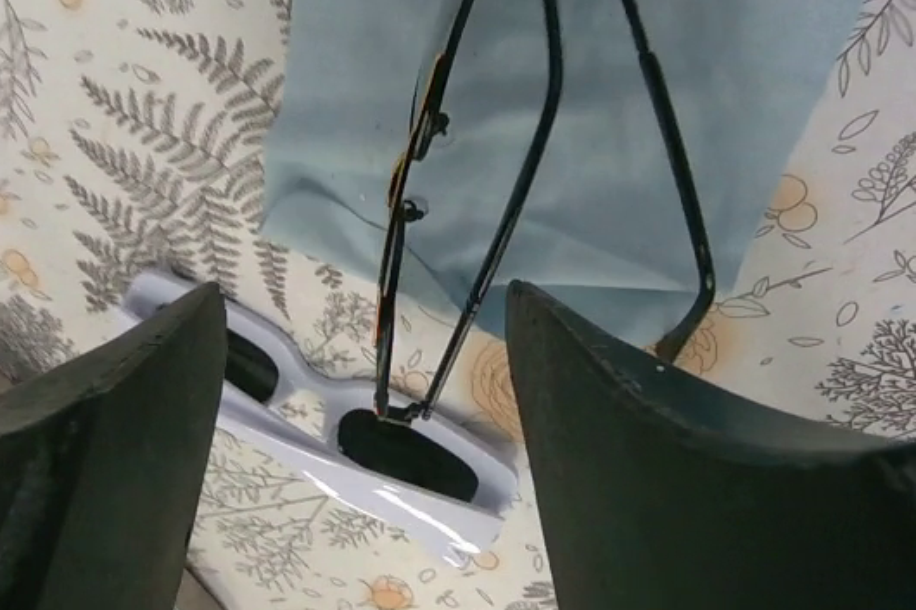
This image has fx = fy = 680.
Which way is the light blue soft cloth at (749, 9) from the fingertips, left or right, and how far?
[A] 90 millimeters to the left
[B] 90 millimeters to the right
[B]
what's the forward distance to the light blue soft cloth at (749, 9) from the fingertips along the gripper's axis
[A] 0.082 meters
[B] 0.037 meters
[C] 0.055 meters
[C]
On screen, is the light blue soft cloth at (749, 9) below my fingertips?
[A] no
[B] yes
[A]
